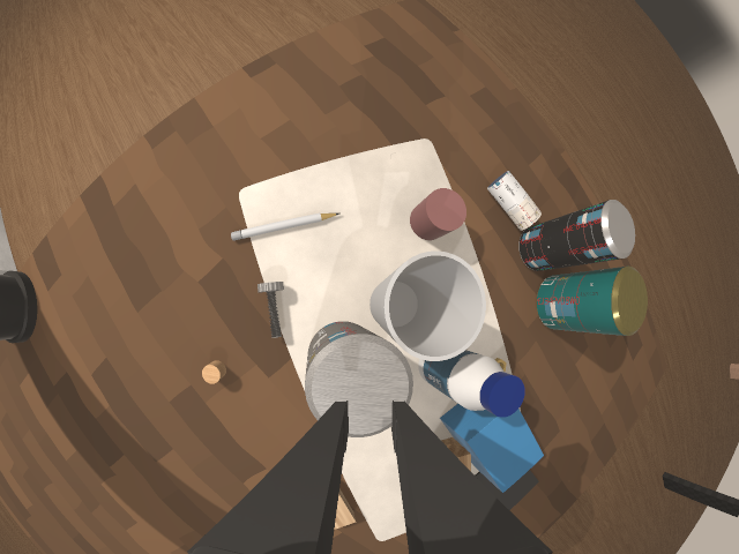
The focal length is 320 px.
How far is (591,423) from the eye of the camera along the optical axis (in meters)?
0.351

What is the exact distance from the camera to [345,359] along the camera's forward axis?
17.9 centimetres

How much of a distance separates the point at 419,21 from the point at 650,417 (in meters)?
2.046

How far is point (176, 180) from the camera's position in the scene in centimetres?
28.1

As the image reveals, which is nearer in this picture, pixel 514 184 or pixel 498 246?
pixel 514 184

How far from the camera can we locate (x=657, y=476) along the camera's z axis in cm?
118.3

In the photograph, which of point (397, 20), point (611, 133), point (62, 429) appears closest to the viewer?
point (62, 429)

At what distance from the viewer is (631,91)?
4.370ft

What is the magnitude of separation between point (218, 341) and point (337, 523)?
22.7 centimetres

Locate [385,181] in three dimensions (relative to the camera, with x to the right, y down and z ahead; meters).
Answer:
(0.016, -0.098, 0.319)

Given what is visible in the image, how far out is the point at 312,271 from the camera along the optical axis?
300mm

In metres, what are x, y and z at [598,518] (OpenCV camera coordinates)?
(1.261, 1.331, 1.071)

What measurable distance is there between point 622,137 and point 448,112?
1.674 metres

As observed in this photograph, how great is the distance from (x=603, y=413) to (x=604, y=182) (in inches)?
50.49

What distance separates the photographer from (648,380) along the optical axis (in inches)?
14.99

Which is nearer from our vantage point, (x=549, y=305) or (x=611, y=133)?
(x=549, y=305)

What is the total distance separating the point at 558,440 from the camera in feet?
1.109
